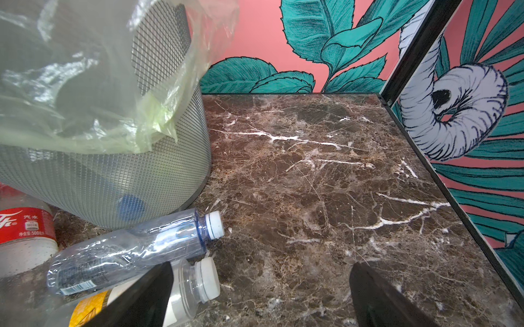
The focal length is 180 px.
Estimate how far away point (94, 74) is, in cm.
10.1
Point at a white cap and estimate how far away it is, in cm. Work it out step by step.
Position in the image: (213, 221)
Edge pixels: (211, 212), (217, 237)
Size in the image = sqrt((217 - 211)**2 + (237 - 212)**2) = 26 px
True size ~ 3.1 cm
Distance = focal length * true size / size in the image = 180 * 3.1 / 26 = 21.5 cm
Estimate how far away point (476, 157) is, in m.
0.329
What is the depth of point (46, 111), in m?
0.097
